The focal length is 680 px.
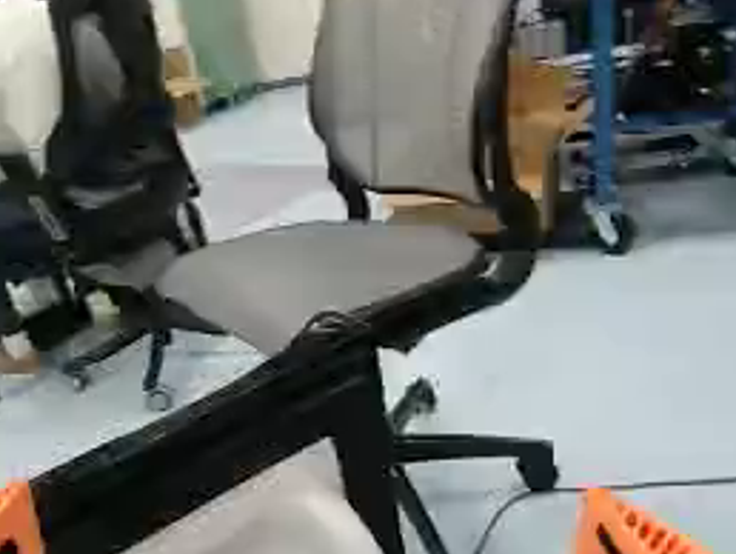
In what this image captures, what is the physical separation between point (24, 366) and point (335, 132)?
145.8 centimetres

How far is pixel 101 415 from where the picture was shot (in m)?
1.867

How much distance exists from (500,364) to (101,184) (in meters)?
1.154

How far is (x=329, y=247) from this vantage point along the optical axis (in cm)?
115.5

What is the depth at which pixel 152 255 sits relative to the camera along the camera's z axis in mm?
1976

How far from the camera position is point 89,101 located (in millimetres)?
1692

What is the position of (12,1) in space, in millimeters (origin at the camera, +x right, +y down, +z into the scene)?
(-882, -678, 1692)

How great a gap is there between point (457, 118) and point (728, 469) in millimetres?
850

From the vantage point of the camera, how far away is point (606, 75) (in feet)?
7.048

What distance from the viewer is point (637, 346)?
1760 mm

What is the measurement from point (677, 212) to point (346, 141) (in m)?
1.659

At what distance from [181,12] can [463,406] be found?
6252 millimetres

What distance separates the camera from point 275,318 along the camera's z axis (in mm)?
922

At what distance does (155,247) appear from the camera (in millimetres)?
1989

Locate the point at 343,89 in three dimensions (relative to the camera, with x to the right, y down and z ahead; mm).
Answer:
(-50, -340, 1306)

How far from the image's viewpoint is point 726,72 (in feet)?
7.344

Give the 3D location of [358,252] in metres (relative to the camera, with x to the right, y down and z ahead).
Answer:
(-0.019, -0.036, 1.117)

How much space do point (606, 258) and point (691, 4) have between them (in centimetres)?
181.2
